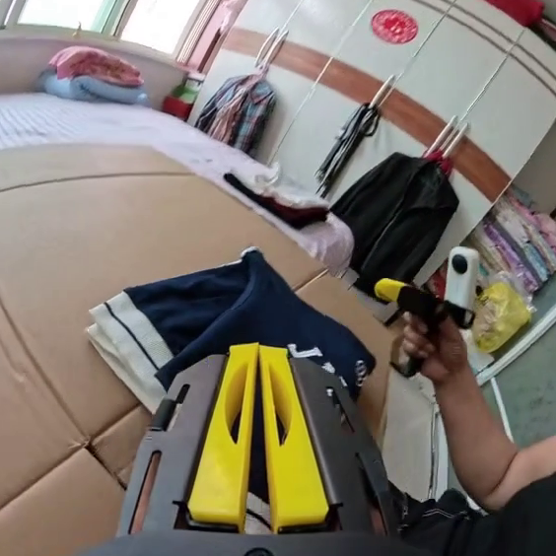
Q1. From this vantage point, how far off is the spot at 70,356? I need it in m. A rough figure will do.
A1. Roughly 0.26m from the viewpoint.

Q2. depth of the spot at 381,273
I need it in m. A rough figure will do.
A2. Depth: 2.12m.

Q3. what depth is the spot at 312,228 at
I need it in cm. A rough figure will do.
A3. The spot at 312,228 sits about 122cm away.

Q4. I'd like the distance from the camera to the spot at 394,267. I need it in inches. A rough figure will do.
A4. That's 82in.

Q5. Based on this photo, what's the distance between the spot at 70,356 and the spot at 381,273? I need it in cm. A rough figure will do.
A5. That's roughly 214cm.

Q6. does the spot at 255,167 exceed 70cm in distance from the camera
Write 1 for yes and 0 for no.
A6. 1

